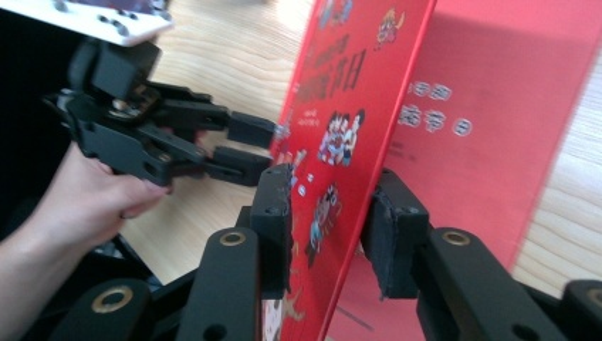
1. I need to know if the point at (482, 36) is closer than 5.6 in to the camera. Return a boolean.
false
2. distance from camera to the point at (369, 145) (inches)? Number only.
3.5
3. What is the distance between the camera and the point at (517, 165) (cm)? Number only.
17.3
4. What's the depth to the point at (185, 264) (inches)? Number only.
12.2
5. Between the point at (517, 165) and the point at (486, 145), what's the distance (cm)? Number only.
1.9
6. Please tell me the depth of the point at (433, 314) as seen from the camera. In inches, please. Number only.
2.6
